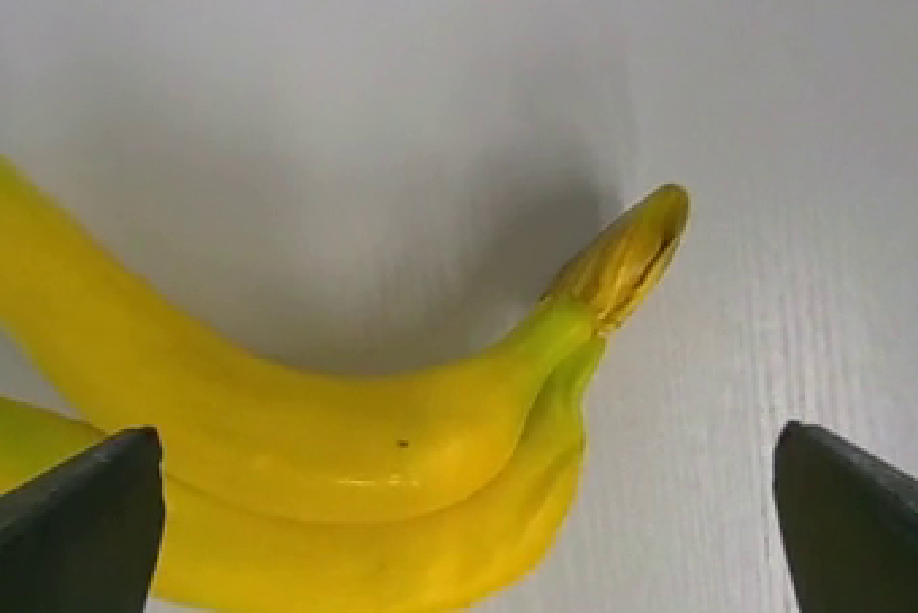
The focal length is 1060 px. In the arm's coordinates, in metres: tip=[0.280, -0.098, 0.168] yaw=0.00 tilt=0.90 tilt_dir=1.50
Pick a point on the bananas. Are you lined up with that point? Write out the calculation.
Bananas: pixel (255, 411)
Going straight down, the gripper lands at: (433, 406)
Gap right in the image ~ -0.040 m
Gap up in the image ~ -0.001 m
Image right, in the arm's axes = (cos(yaw), sin(yaw)) = (cos(0.00), sin(0.00)) = (1.000, 0.000)
Image up, in the arm's axes = (-sin(yaw), cos(yaw)) = (0.000, 1.000)
Move = gap right * image right + gap up * image up = -0.040 * (1.000, 0.000) + (-0.001) * (0.000, 1.000) = (-0.040, -0.001) m
Goal = tip + move = (0.280, -0.098) + (-0.040, -0.001) = (0.240, -0.099) m
Length of the move = sqrt((-0.040)**2 + (-0.001)**2) = 0.040 m
Lined up (within 0.02 m)? 0.040 >= 0.02, so no
